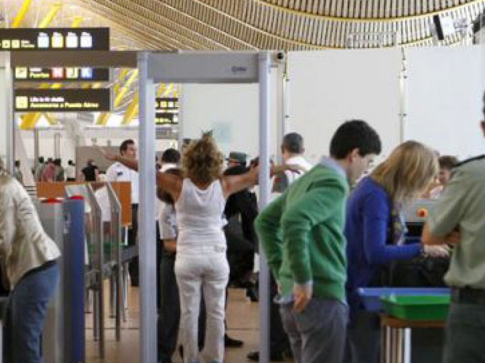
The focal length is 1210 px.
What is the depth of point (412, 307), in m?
4.52
